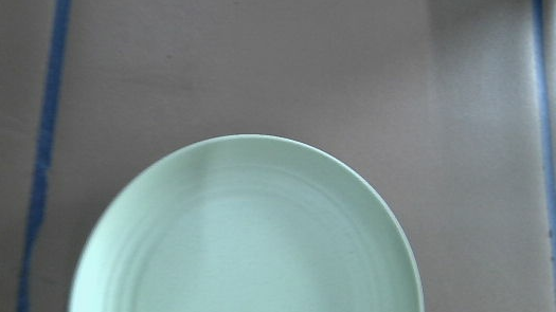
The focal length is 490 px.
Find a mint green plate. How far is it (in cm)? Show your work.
Pixel: (249, 242)
Edge pixels: (71, 294), (420, 281)
Size in pixels = sqrt((420 - 71)^2 + (294 - 281)^2) = 349 px
True size ≈ 23.0 cm
Depth = focal length * true size / size in pixels = 490 * 23.0 / 349 = 32.3 cm
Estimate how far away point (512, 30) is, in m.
0.425
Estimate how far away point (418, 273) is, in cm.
36.4
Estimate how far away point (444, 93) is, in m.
0.397
